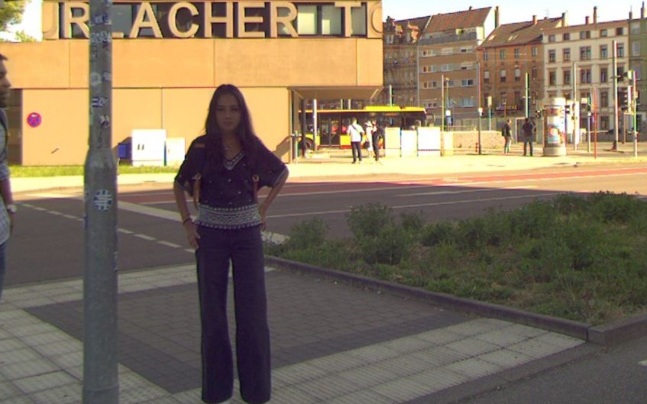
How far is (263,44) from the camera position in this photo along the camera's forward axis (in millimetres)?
28518

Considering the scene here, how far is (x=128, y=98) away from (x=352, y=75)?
27.8 ft

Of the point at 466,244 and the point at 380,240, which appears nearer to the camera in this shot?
the point at 380,240

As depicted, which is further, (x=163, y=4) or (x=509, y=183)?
(x=163, y=4)

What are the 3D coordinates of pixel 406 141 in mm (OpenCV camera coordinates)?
(4184, -2921, 37443)

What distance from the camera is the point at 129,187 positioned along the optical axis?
16.5 meters

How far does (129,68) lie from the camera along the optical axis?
2872cm

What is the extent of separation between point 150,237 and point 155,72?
2013cm

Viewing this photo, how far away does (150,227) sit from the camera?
1065 centimetres

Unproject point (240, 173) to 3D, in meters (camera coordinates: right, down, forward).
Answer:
(-0.43, -0.14, 3.97)

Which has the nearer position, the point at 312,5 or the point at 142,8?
the point at 312,5

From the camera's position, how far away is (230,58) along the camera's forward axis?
1126 inches

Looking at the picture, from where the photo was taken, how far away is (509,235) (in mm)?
8909

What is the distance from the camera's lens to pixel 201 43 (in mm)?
28610

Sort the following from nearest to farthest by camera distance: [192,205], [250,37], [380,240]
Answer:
[192,205] → [380,240] → [250,37]

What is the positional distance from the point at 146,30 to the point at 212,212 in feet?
86.7

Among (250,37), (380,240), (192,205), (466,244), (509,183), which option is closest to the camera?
(192,205)

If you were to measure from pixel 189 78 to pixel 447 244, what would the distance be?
72.8 ft

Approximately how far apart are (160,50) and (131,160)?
661 centimetres

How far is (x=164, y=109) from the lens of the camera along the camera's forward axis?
2888cm

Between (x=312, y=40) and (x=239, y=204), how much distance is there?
25292mm

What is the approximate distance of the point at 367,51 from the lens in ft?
93.5

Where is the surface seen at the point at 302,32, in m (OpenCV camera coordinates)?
(-0.78, -6.24, 28.48)
